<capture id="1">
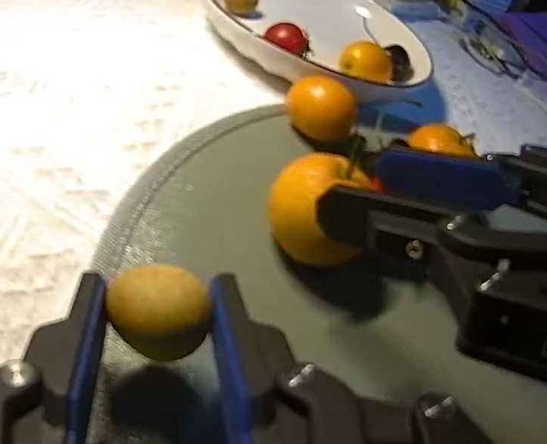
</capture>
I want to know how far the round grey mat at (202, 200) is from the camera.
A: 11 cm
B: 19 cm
B: 19 cm
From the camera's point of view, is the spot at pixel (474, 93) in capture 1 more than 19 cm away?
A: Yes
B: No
A: Yes
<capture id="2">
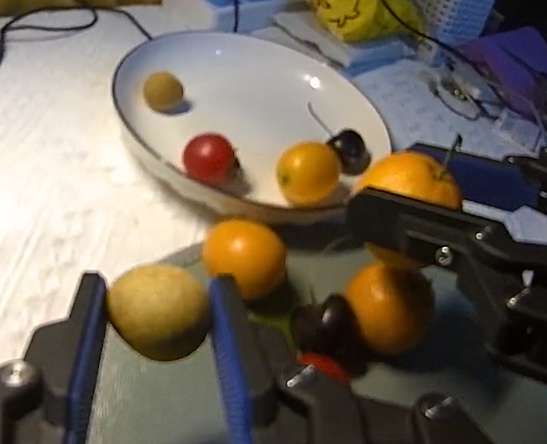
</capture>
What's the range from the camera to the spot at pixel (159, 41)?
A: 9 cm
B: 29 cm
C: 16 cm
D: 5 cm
B: 29 cm
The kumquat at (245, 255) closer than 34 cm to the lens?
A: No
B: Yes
B: Yes
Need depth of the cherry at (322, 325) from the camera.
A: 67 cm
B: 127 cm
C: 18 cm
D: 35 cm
C: 18 cm
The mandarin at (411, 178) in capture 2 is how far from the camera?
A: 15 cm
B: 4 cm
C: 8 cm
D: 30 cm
A: 15 cm
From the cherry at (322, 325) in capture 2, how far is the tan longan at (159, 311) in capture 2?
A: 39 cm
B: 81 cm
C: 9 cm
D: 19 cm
C: 9 cm
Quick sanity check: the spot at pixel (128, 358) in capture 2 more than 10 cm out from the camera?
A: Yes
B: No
A: Yes
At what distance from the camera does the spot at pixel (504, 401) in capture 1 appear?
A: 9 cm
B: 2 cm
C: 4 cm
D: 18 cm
D: 18 cm
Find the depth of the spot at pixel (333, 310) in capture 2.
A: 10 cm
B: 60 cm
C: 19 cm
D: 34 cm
C: 19 cm
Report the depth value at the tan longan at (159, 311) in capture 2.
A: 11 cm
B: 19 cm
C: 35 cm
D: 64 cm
A: 11 cm
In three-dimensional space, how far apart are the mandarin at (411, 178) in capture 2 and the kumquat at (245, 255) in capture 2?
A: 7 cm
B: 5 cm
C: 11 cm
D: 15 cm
A: 7 cm
